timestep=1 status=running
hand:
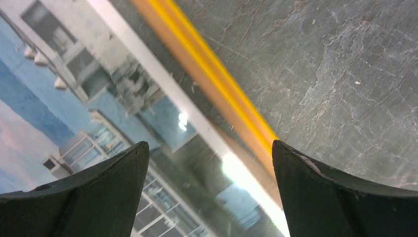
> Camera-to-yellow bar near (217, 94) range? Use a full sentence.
From the lens, the yellow bar near (217, 94) is about 20.5 centimetres away.
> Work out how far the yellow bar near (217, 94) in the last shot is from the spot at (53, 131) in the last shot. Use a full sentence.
The actual distance between the yellow bar near (217, 94) in the last shot and the spot at (53, 131) in the last shot is close to 16.2 centimetres.
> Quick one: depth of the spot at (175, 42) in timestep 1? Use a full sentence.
Measured from the camera, the spot at (175, 42) in timestep 1 is 19.4 centimetres away.
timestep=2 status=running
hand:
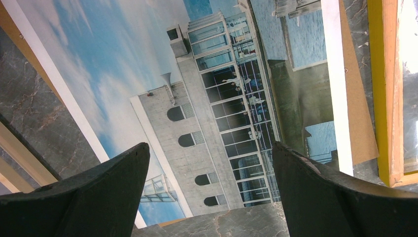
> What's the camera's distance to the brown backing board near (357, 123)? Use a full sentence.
The z-distance from the camera to the brown backing board near (357, 123) is 22.9 centimetres.
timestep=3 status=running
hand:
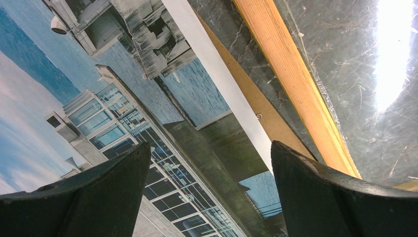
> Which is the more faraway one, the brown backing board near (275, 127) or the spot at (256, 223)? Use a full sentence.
Between the brown backing board near (275, 127) and the spot at (256, 223), the object deeper in the scene is the spot at (256, 223).
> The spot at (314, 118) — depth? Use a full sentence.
The distance from the camera to the spot at (314, 118) is 14.6 centimetres.
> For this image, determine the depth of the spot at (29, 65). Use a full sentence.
The spot at (29, 65) has a depth from the camera of 15.9 centimetres.
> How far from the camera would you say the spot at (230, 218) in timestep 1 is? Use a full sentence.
The distance from the camera to the spot at (230, 218) in timestep 1 is 23.2 centimetres.
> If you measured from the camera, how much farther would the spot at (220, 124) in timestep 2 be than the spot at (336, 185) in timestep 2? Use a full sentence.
Along the optical axis, the spot at (220, 124) in timestep 2 is offset behind the spot at (336, 185) in timestep 2 by 16.7 centimetres.
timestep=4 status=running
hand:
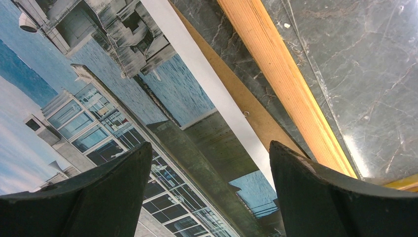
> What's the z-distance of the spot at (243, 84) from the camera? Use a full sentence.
The camera's distance to the spot at (243, 84) comes out to 14.6 centimetres.
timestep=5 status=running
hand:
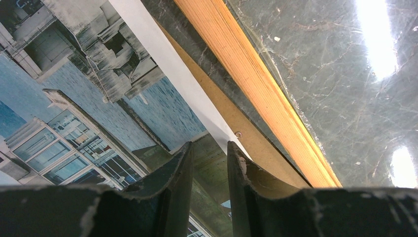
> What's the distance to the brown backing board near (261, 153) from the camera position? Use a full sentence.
Relative to the camera, the brown backing board near (261, 153) sits at a depth of 16.2 centimetres.
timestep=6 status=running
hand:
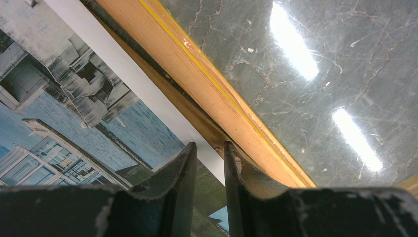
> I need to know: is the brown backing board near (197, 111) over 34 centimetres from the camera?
no
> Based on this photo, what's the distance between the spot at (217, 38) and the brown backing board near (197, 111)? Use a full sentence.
From the spot at (217, 38) to the brown backing board near (197, 111) it is 4.7 centimetres.
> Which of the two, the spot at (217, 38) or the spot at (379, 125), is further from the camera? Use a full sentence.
From the camera's viewpoint, the farther of the spot at (217, 38) and the spot at (379, 125) is the spot at (379, 125).
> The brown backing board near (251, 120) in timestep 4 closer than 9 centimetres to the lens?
no
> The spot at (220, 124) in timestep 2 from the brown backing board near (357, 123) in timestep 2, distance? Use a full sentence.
Measured in 3D, the distance from the spot at (220, 124) in timestep 2 to the brown backing board near (357, 123) in timestep 2 is 14.8 centimetres.
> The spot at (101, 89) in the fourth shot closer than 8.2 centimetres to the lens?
no
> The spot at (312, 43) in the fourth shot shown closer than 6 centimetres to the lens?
no
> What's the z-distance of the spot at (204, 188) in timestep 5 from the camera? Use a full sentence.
From where the picture was taken, the spot at (204, 188) in timestep 5 is about 17.2 centimetres away.
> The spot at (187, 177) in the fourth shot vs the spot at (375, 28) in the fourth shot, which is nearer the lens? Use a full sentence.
Of the spot at (187, 177) in the fourth shot and the spot at (375, 28) in the fourth shot, the shallower in depth is the spot at (375, 28) in the fourth shot.
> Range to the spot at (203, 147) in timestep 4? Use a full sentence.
In camera coordinates, the spot at (203, 147) in timestep 4 has a depth of 17.2 centimetres.
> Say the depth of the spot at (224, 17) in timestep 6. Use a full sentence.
The photo places the spot at (224, 17) in timestep 6 at a depth of 12.0 centimetres.
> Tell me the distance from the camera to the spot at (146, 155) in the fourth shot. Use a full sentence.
From the look of it, the spot at (146, 155) in the fourth shot is 13.5 centimetres from the camera.
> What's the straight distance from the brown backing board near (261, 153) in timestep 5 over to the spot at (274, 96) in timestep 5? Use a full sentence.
The spot at (274, 96) in timestep 5 lies at a distance from the brown backing board near (261, 153) in timestep 5 of about 5.4 centimetres.
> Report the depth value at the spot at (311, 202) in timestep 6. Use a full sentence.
The camera is separated from the spot at (311, 202) in timestep 6 by 3.2 centimetres.
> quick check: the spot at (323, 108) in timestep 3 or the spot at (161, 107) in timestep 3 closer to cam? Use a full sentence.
For the spot at (323, 108) in timestep 3 versus the spot at (161, 107) in timestep 3, closer to the camera is the spot at (323, 108) in timestep 3.
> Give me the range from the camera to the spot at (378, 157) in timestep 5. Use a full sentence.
In camera coordinates, the spot at (378, 157) in timestep 5 has a depth of 17.4 centimetres.
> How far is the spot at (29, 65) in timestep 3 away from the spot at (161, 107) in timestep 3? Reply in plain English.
Straight-line distance, the spot at (29, 65) in timestep 3 to the spot at (161, 107) in timestep 3: 10.4 centimetres.
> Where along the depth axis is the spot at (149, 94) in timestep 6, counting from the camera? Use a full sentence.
The spot at (149, 94) in timestep 6 appears at a camera distance of 13.2 centimetres.
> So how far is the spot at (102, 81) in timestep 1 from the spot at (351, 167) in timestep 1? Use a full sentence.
The actual distance between the spot at (102, 81) in timestep 1 and the spot at (351, 167) in timestep 1 is close to 26.9 centimetres.
